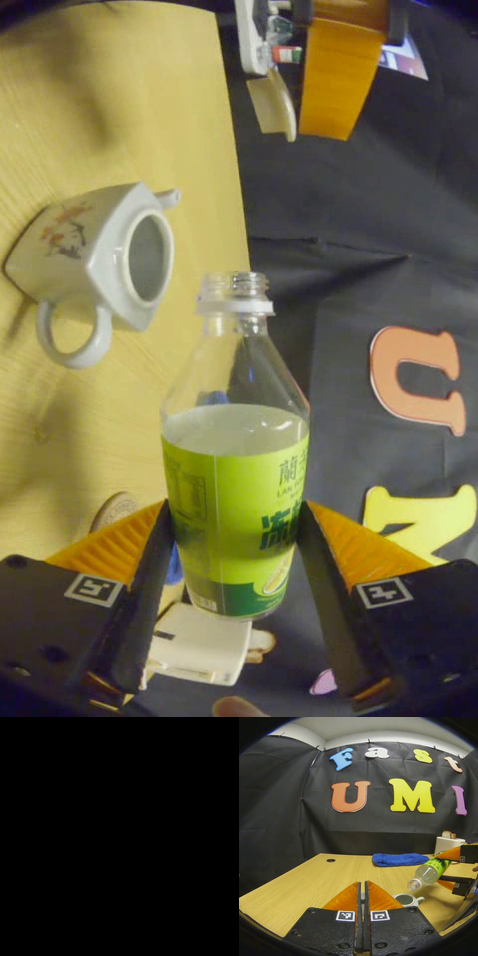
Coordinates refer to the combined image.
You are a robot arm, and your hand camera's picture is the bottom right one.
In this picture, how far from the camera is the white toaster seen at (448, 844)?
The white toaster seen at (448, 844) appears at a camera distance of 435 millimeters.
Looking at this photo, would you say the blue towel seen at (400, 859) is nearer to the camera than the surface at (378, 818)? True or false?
True.
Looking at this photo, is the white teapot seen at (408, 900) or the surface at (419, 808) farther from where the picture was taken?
Between the surface at (419, 808) and the white teapot seen at (408, 900), the one that lies farther from the camera is the surface at (419, 808).
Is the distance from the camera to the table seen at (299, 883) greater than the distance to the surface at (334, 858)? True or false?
False.
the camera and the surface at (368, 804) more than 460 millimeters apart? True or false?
True.
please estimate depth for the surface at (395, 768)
In this image, the depth of the surface at (395, 768) is roughly 634 millimeters.
